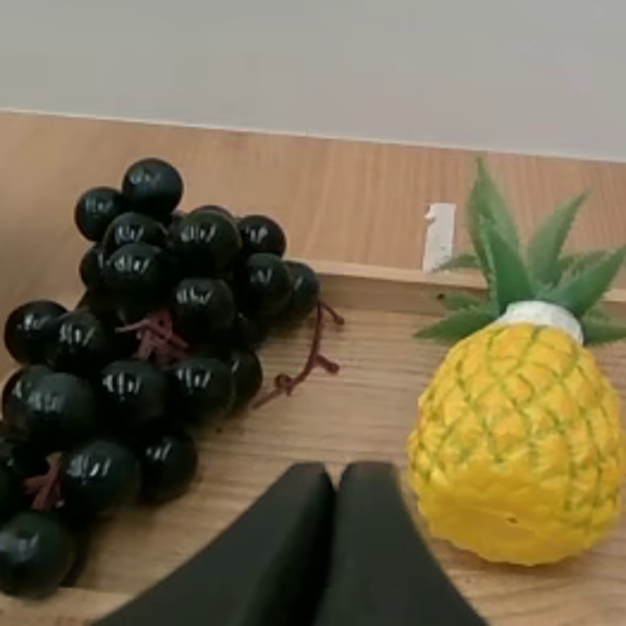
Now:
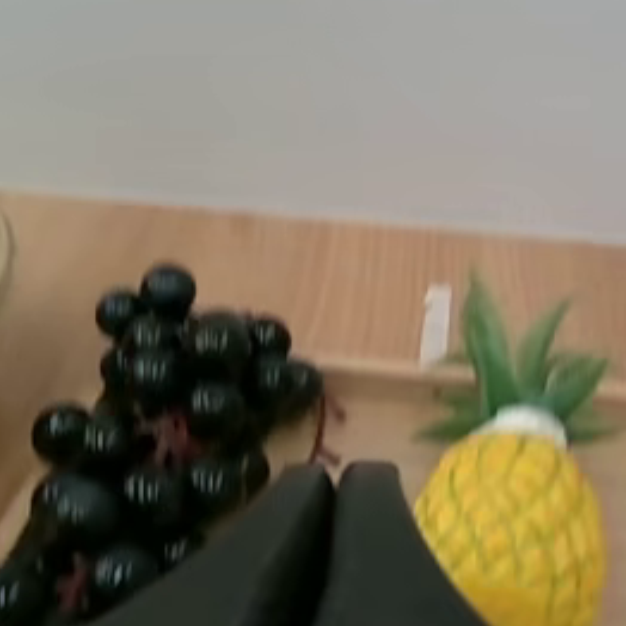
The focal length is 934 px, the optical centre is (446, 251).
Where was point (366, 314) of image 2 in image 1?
[366, 227]
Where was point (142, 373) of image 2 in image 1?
[122, 269]
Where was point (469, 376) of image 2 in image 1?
[476, 278]
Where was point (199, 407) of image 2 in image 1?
[184, 301]
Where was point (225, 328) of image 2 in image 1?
[213, 222]
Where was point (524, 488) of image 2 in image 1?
[539, 376]
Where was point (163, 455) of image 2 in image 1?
[147, 352]
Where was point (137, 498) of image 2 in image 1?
[116, 392]
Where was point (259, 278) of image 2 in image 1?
[252, 193]
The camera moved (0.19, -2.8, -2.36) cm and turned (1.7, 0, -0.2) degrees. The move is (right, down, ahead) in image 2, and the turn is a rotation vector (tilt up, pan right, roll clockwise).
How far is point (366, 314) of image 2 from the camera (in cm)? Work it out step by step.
Same point in image 1: (366, 227)
Lens distortion: small
With the camera's turn undone = (366, 227) rotated by (-1.7, 0, 0.2) degrees = (366, 254)
Disparity in y = 254 − 314 = -60 px
Pixels from centre = 254 − 251 = 3 px
Depth = (focal length × move down − pixels from centre × move ahead) ÷ disparity = (934 × (-2.8) − 3 × (-2.36)) ÷ (-60) = (-2615.2 − (-7.08)) ÷ (-60) = -2608.12 ÷ (-60) = 43.5 cm
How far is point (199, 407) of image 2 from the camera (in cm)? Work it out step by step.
Same point in image 1: (184, 301)
Lens distortion: small
With the camera's turn undone = (184, 301) rotated by (-1.7, 0, 0.2) degrees = (183, 328)
Disparity in y = 328 − 407 = -79 px
Pixels from centre = 328 − 251 = 77 px
Depth = (focal length × move down − pixels from centre × move ahead) ÷ disparity = (934 × (-2.8) − 77 × (-2.36)) ÷ (-79) = (-2615.2 − (-181.72)) ÷ (-79) = -2433.48 ÷ (-79) = 30.8 cm
